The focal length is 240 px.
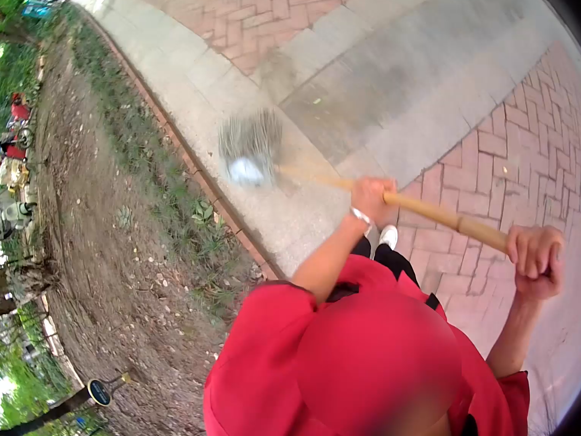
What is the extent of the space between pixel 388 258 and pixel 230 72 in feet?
4.510

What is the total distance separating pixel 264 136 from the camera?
3.385ft

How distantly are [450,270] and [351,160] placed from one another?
0.857 meters

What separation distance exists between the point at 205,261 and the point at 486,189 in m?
1.756

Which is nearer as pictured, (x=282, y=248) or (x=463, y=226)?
(x=463, y=226)

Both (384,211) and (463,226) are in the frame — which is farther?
(384,211)

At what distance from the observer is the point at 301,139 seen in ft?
3.949

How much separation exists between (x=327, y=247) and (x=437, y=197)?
980mm

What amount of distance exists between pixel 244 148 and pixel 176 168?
0.596 meters

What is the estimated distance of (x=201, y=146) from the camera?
4.537 feet

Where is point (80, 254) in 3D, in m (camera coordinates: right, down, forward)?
(-2.102, 0.382, 1.645)

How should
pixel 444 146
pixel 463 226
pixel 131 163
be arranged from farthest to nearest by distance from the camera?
pixel 131 163
pixel 444 146
pixel 463 226

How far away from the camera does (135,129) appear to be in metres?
1.437

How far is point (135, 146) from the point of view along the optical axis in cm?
142.1

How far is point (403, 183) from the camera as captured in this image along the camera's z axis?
3.673 ft

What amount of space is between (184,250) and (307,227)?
795mm

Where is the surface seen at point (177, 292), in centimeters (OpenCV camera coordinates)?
(-78.8, 53.3, 145.8)

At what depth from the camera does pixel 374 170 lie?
3.752 ft

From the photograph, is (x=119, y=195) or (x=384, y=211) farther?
(x=119, y=195)

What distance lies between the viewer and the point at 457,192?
1044 millimetres

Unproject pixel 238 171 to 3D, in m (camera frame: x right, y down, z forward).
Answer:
(-0.255, -0.230, 1.126)

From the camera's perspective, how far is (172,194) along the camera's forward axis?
1.370 meters

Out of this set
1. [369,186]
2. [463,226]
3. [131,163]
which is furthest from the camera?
[131,163]
